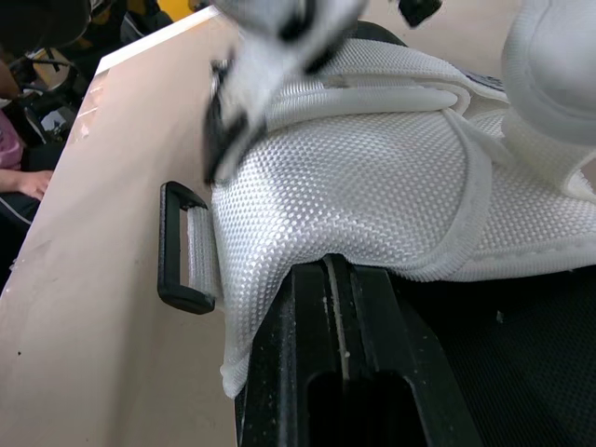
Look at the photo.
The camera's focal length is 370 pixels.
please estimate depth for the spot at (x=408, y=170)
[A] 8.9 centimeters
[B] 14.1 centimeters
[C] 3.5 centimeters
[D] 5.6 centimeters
[A]
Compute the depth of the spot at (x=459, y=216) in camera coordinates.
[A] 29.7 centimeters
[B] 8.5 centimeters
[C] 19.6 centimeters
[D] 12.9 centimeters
[B]
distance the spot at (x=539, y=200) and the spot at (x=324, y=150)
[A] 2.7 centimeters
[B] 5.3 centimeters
[B]
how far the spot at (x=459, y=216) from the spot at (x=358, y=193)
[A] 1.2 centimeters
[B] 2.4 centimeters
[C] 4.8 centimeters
[B]
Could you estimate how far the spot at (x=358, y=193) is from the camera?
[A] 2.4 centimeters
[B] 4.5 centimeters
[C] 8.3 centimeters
[C]
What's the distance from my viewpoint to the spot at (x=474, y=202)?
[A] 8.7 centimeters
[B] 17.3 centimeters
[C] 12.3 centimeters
[A]
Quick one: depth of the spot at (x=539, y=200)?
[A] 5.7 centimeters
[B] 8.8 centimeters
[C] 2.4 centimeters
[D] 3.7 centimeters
[B]
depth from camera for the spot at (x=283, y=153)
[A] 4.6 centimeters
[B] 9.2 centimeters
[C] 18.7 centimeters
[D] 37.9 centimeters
[B]
